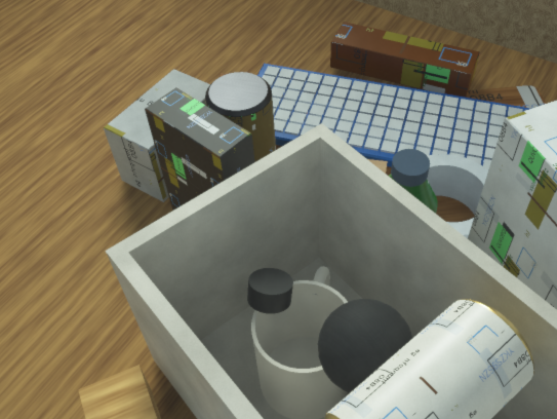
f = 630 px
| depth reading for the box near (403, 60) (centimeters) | 77.8 |
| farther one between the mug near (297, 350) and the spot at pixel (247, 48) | spot at pixel (247, 48) |
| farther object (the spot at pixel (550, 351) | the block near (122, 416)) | block near (122, 416) |
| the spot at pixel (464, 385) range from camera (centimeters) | 35.4 |
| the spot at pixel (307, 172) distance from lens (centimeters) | 52.7 |
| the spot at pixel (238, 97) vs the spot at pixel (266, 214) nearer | spot at pixel (266, 214) |
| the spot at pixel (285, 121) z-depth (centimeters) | 75.1 |
